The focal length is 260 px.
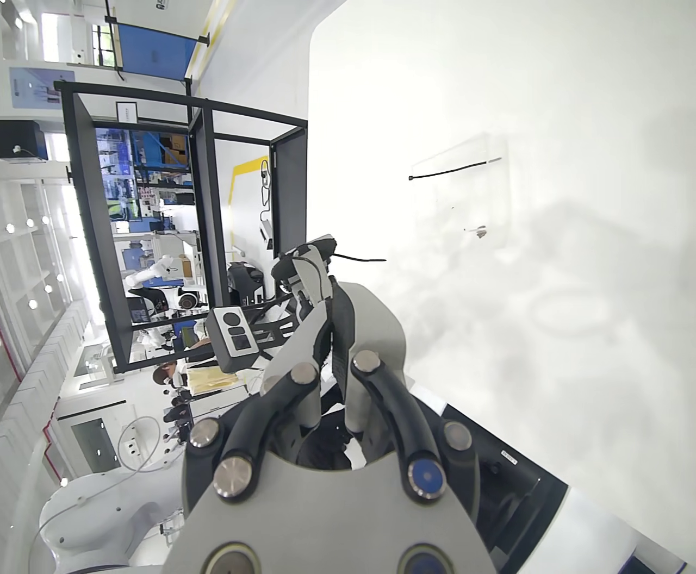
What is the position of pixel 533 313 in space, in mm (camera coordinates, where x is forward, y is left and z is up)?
(276, -209, -32)

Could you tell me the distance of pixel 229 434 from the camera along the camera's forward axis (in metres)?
0.069

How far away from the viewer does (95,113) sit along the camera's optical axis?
3.320 m

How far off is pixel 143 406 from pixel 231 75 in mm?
4714

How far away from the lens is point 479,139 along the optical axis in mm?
290

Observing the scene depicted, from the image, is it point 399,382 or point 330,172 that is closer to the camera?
point 399,382

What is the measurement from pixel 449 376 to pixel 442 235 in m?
0.201

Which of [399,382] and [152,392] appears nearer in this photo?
[399,382]

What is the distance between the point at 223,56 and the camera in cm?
295.0

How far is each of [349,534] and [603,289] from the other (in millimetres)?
300

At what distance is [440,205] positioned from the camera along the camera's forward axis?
0.346 m

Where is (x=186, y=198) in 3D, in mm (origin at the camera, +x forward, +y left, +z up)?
(3817, 2301, 1281)

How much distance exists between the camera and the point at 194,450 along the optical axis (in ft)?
0.209

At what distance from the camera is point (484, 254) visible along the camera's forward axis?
0.309m

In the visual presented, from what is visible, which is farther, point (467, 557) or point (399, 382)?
point (399, 382)

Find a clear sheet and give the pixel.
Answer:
(490, 206)

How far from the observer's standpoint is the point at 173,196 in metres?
3.789

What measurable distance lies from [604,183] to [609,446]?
25.0cm
